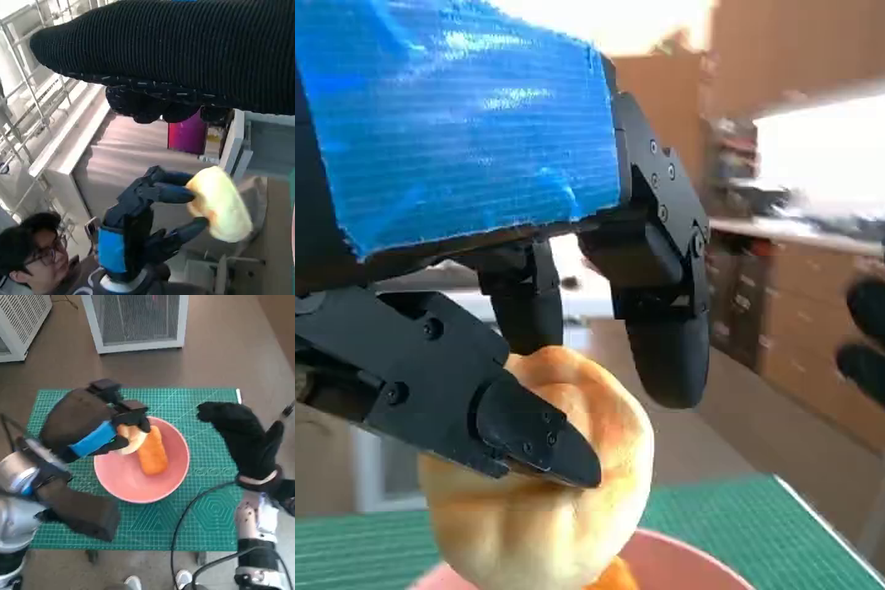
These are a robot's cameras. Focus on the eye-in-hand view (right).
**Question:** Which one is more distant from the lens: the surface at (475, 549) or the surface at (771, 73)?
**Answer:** The surface at (771, 73).

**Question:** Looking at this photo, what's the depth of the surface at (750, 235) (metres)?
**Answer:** ~2.80m.

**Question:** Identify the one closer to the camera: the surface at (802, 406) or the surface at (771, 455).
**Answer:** The surface at (771, 455).

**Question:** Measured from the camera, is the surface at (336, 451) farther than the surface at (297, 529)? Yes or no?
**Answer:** Yes.

